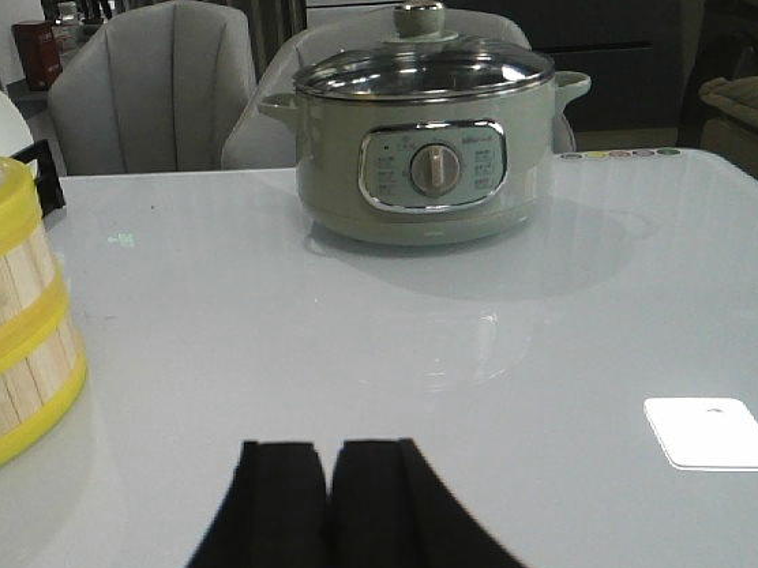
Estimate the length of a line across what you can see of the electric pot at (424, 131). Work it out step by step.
True span ≈ 25.7 cm
Opposite edges: (298, 73), (544, 194)
Span in the image = √((544 − 298)² + (194 − 73)²) = 274 px
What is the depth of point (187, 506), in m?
0.35
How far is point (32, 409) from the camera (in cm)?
40.2
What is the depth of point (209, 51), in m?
1.43
